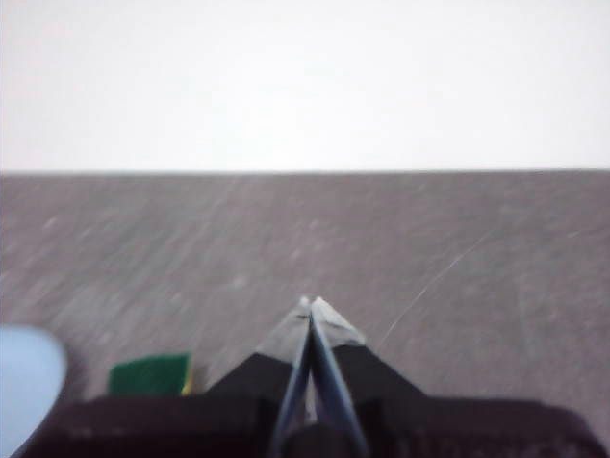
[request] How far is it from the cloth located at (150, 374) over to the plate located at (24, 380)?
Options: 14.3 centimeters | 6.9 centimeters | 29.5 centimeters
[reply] 14.3 centimeters
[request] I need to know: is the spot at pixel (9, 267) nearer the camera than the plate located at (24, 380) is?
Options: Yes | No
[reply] No
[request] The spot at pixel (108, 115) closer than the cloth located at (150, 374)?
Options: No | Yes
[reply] No
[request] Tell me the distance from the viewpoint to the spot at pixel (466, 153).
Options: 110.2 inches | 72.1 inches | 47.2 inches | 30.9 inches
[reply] 30.9 inches
